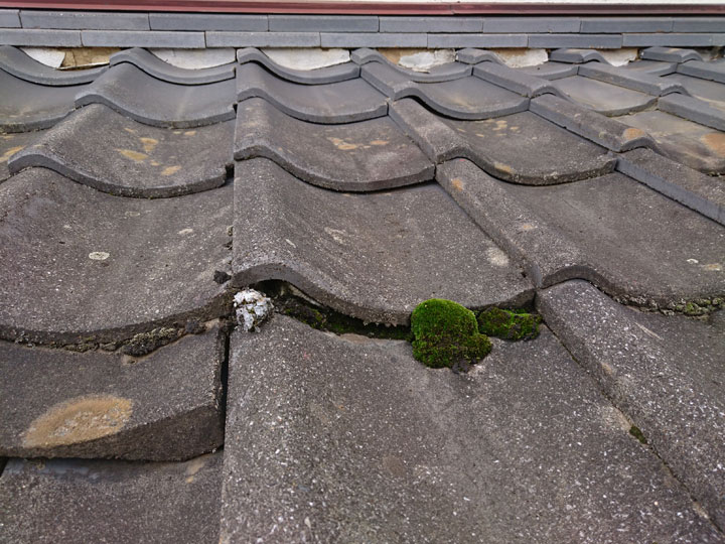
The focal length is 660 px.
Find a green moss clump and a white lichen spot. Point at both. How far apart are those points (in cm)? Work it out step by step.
Green moss clump: at (446, 334), depth ≈ 64.9 cm
White lichen spot: at (252, 308), depth ≈ 61.4 cm
Offset in the image plane ≈ 18.7 cm
Depth offset = 64.9 - 61.4 = 3.5 cm
Total distance = √(offset in the image plane² + depth offset²) = √(18.7² + 3.5²) = 19.0 cm
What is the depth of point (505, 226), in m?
0.785
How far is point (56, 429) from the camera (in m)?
0.572
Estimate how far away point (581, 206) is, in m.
0.923
